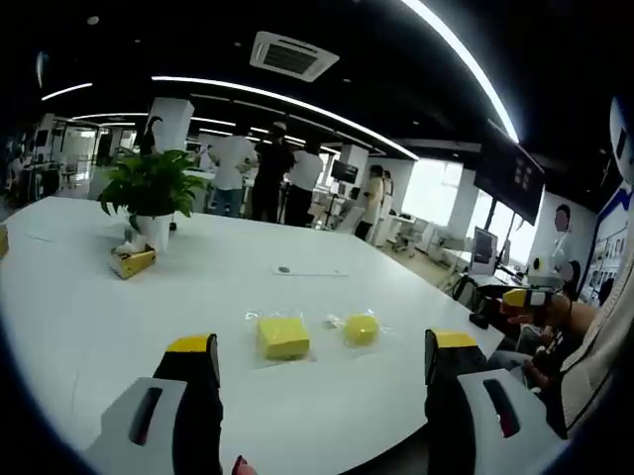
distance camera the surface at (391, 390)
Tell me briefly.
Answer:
Looks like 305 mm.
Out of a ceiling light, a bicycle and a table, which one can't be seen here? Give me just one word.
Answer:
Bicycle
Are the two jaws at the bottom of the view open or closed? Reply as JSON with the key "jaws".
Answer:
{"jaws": "open"}
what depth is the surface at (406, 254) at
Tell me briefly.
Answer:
4726 mm from the camera.
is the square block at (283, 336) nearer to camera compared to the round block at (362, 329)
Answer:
Yes
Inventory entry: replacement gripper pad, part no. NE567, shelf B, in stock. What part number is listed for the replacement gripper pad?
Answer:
The part number listed is NE567.
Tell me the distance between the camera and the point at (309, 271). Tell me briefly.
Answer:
Approximately 748 mm.
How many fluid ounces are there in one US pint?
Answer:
There are 16 US fluid ounces in one US pint.
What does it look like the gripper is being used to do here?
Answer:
It seems to be getting ready to pick up the yellow objects on the white table.
